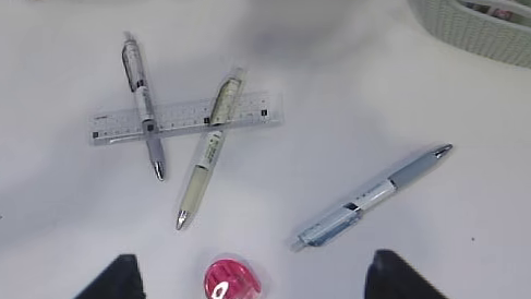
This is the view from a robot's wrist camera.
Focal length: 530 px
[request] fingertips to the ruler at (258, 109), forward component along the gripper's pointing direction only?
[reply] About 13 inches
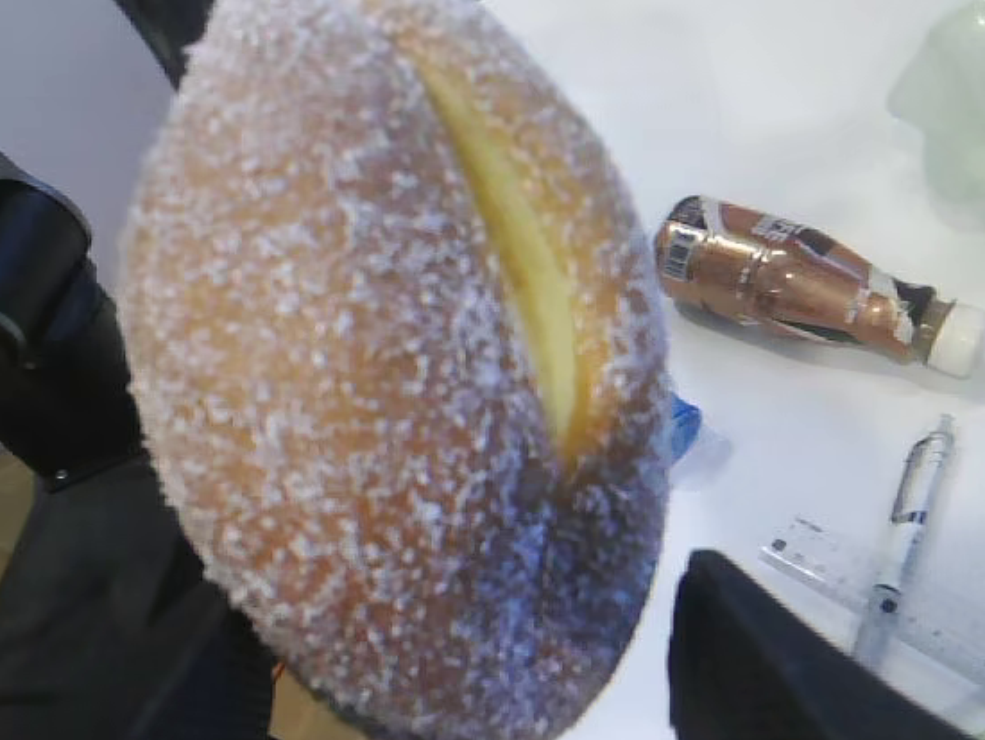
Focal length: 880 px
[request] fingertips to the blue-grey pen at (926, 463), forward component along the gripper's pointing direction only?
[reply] About 10 inches
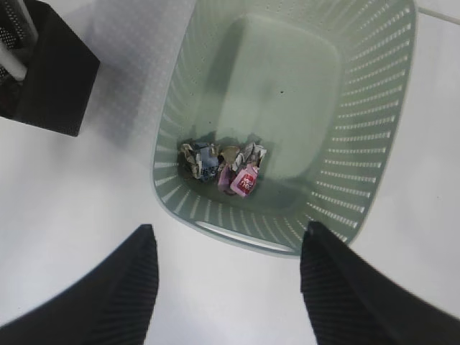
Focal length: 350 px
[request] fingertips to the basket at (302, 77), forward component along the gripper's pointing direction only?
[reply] About 9 inches
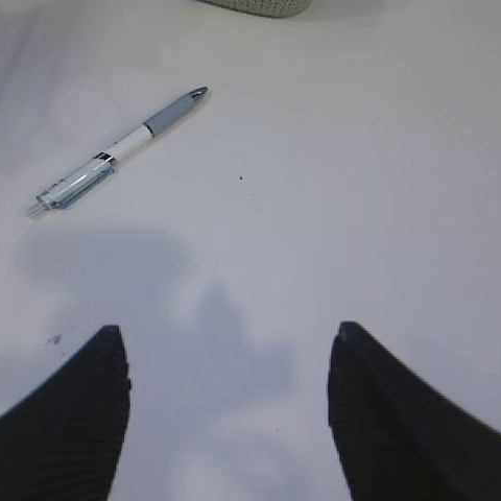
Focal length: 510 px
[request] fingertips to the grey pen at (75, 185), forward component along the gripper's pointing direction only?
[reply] About 8 inches
